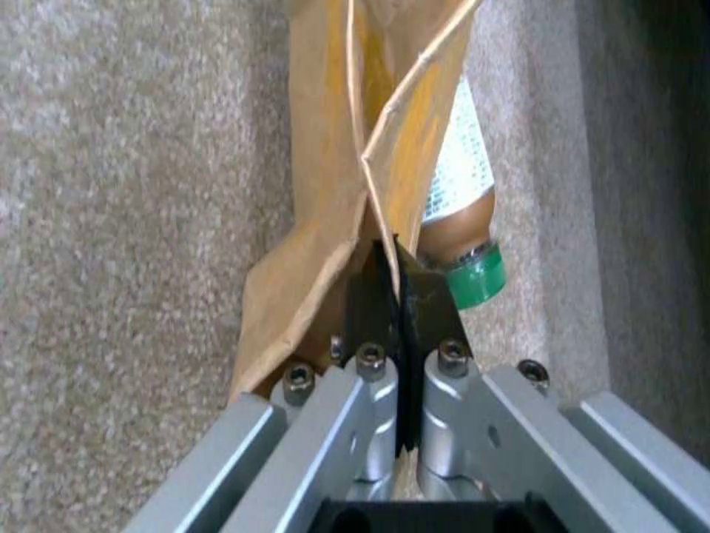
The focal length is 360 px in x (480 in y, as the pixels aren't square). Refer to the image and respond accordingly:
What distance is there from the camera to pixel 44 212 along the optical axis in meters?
0.121

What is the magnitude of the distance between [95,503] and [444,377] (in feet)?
0.375

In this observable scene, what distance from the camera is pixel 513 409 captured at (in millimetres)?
71

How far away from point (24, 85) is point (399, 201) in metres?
0.131

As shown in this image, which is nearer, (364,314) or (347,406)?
(347,406)

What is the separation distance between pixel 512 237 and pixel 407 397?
22.3 cm

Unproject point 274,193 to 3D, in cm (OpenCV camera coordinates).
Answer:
(-3.9, -2.6, 17.2)

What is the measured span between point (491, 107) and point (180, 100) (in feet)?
0.782

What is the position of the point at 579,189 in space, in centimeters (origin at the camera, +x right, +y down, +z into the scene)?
(23.2, -6.1, 37.6)

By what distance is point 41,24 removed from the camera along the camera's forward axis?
0.126 m

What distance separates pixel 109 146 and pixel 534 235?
0.303 m

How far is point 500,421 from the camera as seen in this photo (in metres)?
0.074

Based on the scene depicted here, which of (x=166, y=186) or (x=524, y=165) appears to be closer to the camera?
(x=166, y=186)

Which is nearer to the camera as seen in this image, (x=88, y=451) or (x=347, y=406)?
(x=347, y=406)

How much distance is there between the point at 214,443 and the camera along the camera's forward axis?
0.071 m

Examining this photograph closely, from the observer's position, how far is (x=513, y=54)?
0.329m

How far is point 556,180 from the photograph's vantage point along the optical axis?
0.349m

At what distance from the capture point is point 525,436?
2.64 inches

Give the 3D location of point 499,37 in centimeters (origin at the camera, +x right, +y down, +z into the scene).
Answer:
(12.6, -15.2, 31.7)

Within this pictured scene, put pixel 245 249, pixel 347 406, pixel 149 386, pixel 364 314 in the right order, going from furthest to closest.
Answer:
1. pixel 245 249
2. pixel 149 386
3. pixel 364 314
4. pixel 347 406

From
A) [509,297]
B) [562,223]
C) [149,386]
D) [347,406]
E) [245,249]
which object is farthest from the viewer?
[562,223]

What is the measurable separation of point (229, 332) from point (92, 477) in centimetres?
5.6

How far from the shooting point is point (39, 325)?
0.116 meters
